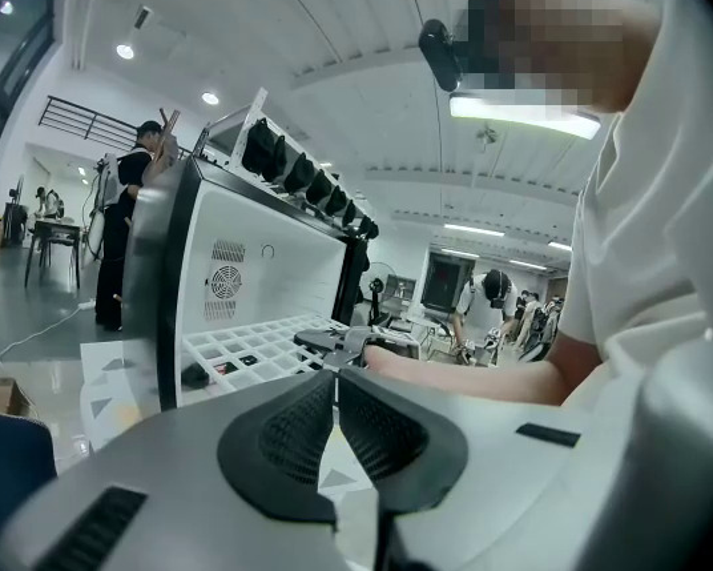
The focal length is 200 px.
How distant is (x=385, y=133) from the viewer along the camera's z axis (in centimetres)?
207.4

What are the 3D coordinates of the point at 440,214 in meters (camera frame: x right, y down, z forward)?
(1.861, -1.516, 4.118)

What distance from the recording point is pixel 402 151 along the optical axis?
93.56 inches

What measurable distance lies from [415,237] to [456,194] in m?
1.43

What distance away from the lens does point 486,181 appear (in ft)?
7.96

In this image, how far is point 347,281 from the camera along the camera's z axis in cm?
51.0

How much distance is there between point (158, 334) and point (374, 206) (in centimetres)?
440.8

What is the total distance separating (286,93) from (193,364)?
2.24 metres

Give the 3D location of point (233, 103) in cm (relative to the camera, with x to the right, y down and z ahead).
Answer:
(-153.7, -237.6, 173.4)

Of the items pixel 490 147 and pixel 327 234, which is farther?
pixel 490 147

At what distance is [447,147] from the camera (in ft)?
6.73

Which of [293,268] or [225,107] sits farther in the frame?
[225,107]

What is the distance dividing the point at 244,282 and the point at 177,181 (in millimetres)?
355

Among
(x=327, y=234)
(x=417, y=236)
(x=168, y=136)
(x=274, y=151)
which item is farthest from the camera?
(x=417, y=236)

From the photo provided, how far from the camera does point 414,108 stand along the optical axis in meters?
1.56

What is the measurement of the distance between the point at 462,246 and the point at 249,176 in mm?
4800

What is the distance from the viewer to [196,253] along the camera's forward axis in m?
0.34

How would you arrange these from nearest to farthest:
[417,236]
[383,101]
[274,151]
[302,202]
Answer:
[274,151]
[302,202]
[383,101]
[417,236]

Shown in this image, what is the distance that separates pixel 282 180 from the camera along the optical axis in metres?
1.03

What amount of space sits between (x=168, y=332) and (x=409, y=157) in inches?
122.42

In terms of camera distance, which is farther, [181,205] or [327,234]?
[327,234]

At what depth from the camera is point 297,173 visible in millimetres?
1029

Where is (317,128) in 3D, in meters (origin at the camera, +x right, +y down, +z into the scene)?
(-0.426, -1.856, 1.958)
